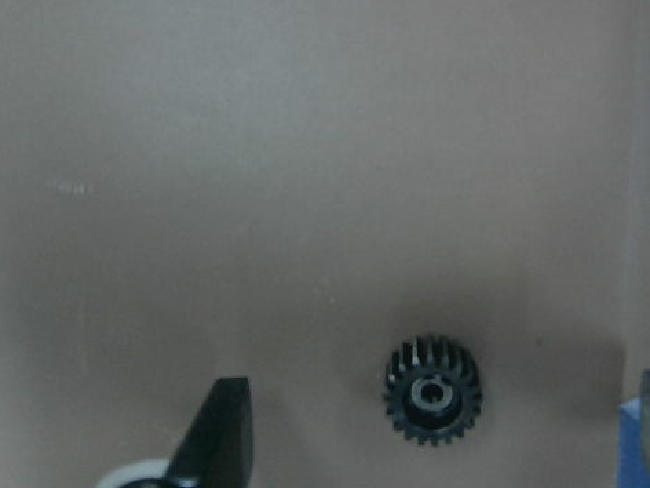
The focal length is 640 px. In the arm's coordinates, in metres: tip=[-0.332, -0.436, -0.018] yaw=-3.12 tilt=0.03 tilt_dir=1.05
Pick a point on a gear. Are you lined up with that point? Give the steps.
Gear: at (434, 390)
Going straight down, the gripper lands at: (440, 388)
Gap right in the picture ~ -0.002 m
Gap up in the picture ~ 0.008 m
Picture right, in the arm's axes = (cos(yaw), sin(yaw)) = (cos(-3.12), sin(-3.12)) = (-1.000, -0.022)
Picture up, in the arm's axes = (-sin(yaw), cos(yaw)) = (0.022, -1.000)
Move = gap right * picture right + gap up * picture up = -0.002 * (-1.000, -0.022) + 0.008 * (0.022, -1.000) = (0.002, -0.008) m
Goal = tip + move = (-0.332, -0.436) + (0.002, -0.008) = (-0.330, -0.444) m
Distance to move = sqrt(0.002**2 + (-0.008)**2) = 0.008 m
Lined up (within 0.02 m)? 0.008 < 0.02, so yes
